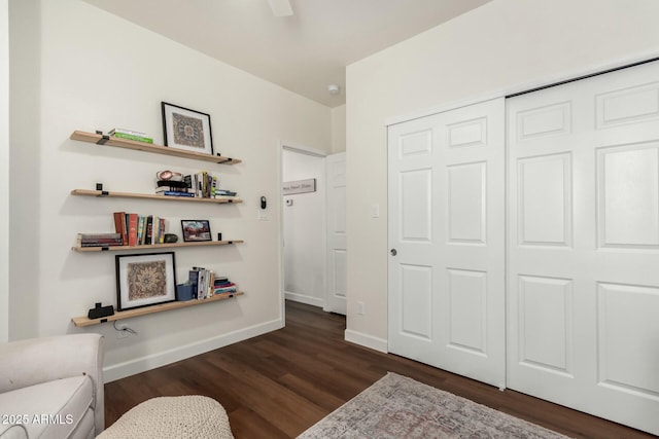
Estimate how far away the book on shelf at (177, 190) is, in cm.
260.8
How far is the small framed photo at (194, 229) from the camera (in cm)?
284.2
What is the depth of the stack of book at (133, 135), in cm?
236.3
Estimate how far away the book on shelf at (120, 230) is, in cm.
234.6
